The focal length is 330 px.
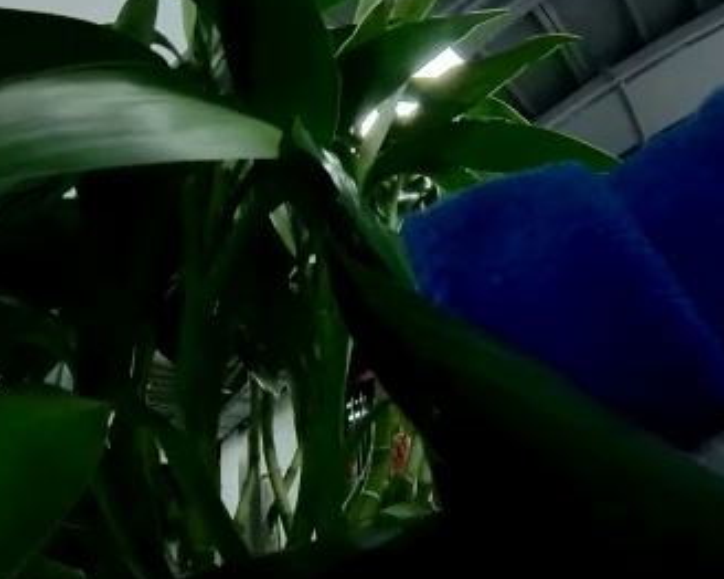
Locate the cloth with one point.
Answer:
(627,272)

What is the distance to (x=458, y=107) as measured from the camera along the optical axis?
11.29 inches

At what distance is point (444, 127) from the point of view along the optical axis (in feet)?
0.768

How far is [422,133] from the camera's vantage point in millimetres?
240

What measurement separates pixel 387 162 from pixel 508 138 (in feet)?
0.299

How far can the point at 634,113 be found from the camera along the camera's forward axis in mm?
1600

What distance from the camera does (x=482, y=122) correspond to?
22.4 centimetres

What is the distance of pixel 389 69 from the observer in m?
0.242

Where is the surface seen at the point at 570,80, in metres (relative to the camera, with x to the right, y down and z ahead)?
(1.272, -1.466, 1.822)

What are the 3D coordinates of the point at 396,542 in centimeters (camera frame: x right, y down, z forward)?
(0.6, 6.7, 7.3)

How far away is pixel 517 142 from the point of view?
22.3cm

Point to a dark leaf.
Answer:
(627,480)

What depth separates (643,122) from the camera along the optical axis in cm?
162.4
